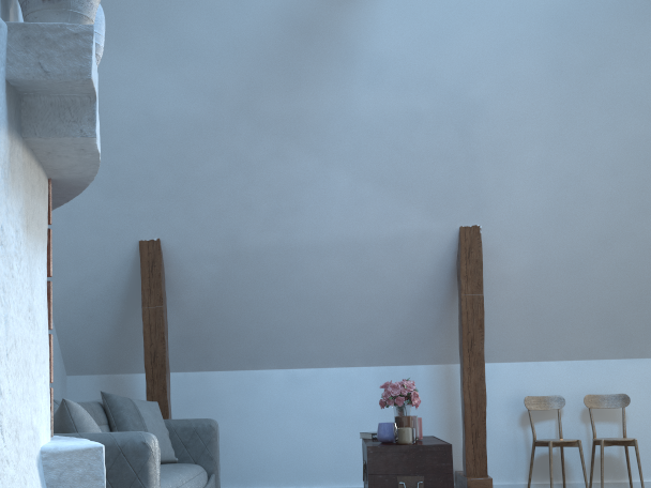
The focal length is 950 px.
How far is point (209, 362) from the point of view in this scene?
719 cm

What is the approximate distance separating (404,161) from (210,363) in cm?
219

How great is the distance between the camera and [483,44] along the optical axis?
19.4ft

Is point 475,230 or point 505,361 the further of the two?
point 505,361

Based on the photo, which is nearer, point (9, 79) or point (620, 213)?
point (9, 79)

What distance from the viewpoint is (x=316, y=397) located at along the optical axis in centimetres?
720

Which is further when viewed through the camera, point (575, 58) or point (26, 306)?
point (575, 58)

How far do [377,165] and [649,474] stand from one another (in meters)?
3.10

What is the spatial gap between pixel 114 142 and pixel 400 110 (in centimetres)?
187

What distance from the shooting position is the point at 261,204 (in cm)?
648

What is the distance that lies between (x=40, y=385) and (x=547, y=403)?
5.42 metres

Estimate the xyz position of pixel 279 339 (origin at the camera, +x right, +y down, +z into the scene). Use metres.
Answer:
(-0.34, 0.72, 7.09)

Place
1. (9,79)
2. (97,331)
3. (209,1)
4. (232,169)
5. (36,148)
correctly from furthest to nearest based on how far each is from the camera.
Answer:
(97,331)
(232,169)
(209,1)
(36,148)
(9,79)

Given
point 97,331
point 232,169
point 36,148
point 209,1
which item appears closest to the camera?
point 36,148

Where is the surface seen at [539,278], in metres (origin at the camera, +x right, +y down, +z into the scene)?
(1.50, 0.25, 6.83)

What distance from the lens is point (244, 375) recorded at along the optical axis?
285 inches

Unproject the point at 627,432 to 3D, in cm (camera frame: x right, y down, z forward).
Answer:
(223, 140, 714)

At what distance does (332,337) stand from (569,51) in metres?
2.59

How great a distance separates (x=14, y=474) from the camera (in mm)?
1826

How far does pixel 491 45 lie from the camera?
5927 mm

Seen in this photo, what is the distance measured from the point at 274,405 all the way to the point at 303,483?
0.63m

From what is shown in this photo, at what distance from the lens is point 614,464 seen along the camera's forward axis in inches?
280

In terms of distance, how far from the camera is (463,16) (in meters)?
5.83
